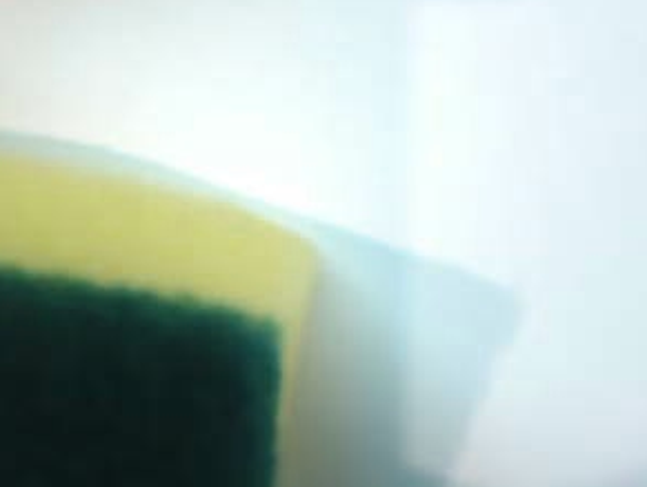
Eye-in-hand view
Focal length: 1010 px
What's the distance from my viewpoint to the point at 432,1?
That's 7.8 centimeters.
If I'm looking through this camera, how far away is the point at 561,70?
Looks like 7.6 centimeters.
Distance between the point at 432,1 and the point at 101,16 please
I'd say 2.8 centimeters.
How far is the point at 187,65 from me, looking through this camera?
8.4 centimeters from the camera.
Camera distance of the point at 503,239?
Its depth is about 7.9 centimeters.
